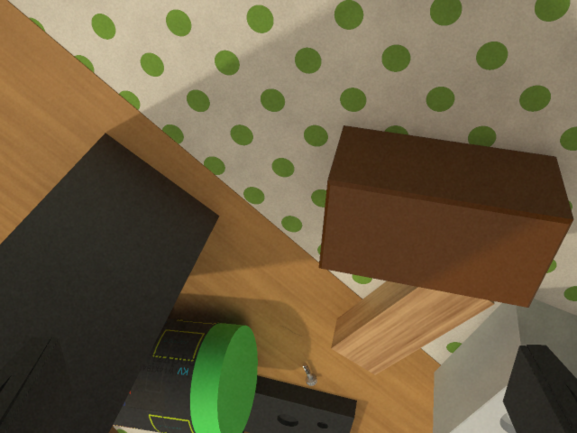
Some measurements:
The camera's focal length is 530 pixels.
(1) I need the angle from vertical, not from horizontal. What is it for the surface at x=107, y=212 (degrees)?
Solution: 0°
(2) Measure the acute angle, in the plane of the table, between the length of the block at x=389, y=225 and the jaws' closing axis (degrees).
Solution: 1°
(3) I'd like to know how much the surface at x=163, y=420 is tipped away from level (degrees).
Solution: 9°
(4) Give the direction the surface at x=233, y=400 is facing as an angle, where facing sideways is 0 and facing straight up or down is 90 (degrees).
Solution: 0°
